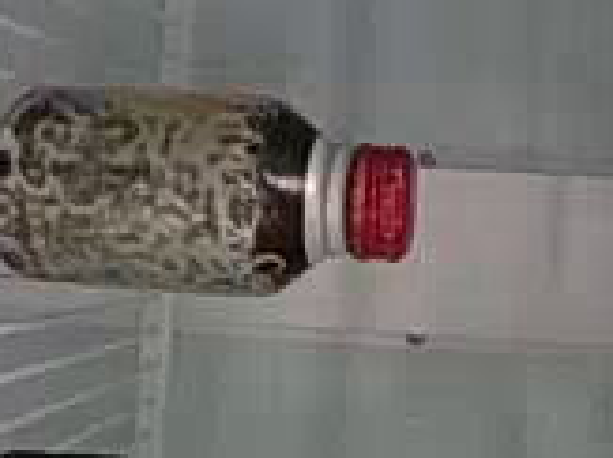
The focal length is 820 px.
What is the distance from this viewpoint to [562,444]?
0.399 m

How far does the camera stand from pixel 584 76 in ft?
1.288

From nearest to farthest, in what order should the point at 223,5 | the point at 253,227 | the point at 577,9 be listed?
the point at 253,227
the point at 577,9
the point at 223,5

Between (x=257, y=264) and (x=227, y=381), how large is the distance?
198mm

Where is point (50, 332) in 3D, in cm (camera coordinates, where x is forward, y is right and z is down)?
(38.5, -11.1, 4.5)

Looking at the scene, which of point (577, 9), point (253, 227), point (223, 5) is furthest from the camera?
point (223, 5)

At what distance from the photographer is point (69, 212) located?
256mm

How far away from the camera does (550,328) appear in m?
0.393

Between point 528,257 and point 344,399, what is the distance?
0.119 metres

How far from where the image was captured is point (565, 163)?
15.64 inches

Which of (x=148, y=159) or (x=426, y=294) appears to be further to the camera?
(x=426, y=294)

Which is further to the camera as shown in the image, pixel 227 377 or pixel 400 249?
pixel 227 377

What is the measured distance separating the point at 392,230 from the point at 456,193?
0.525 ft

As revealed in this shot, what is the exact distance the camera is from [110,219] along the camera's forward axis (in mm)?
253

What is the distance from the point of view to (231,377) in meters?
0.435

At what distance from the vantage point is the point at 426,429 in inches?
16.32

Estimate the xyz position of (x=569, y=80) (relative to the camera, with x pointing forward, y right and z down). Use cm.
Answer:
(39.5, 13.2, -7.5)

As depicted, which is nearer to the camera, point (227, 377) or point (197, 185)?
point (197, 185)

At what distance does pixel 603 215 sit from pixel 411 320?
10.9cm

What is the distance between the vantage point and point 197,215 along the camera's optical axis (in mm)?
247

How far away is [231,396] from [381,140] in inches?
6.03

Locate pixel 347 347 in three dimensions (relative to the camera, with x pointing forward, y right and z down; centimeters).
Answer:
(42.2, 2.2, 6.0)
